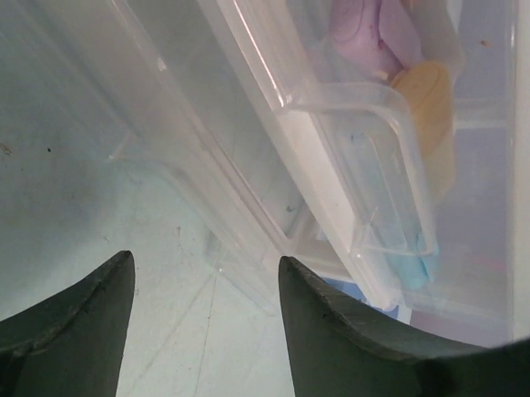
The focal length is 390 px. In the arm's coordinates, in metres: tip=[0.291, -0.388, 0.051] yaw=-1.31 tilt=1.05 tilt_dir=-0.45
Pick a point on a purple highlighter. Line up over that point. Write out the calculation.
Purple highlighter: at (377, 41)
Spot straight below the gripper: (137, 249)
Error right in the picture ≈ 0.025 m
Error up in the picture ≈ 0.078 m
Picture right, in the arm's axes = (cos(yaw), sin(yaw)) = (cos(-1.31), sin(-1.31)) = (0.258, -0.966)
Picture up, in the arm's axes = (-sin(yaw), cos(yaw)) = (0.966, 0.258)
Move = error right × picture right + error up × picture up = 0.025 × (0.258, -0.966) + 0.078 × (0.966, 0.258) = (0.082, -0.004) m
Goal = tip + move = (0.291, -0.388) + (0.082, -0.004) = (0.373, -0.392) m
Distance to move = √(0.082² + (-0.004)²) = 0.082 m
Lined up to begin with (within 0.02 m)? 0.082 ≥ 0.02, so no
